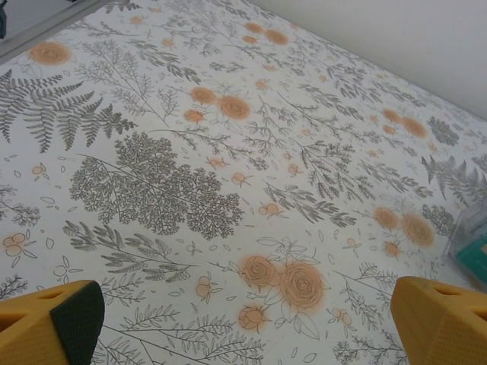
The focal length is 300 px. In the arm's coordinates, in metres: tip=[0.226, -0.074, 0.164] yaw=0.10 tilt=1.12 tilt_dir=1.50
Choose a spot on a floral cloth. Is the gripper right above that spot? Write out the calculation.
Floral cloth: at (207, 161)
Where the gripper would land: (178, 356)
Gap right in the image ~ 0.008 m
Gap up in the image ~ 0.178 m
Image right, in the arm's axes = (cos(yaw), sin(yaw)) = (cos(0.10), sin(0.10)) = (0.995, 0.100)
Image up, in the arm's axes = (-sin(yaw), cos(yaw)) = (-0.100, 0.995)
Move = gap right * image right + gap up * image up = 0.008 * (0.995, 0.100) + 0.178 * (-0.100, 0.995) = (-0.010, 0.178) m
Goal = tip + move = (0.226, -0.074) + (-0.010, 0.178) = (0.216, 0.104) m
Length of the move = sqrt((-0.010)**2 + 0.178**2) = 0.178 m
Lined up (within 0.02 m)? 0.178 >= 0.02, so no
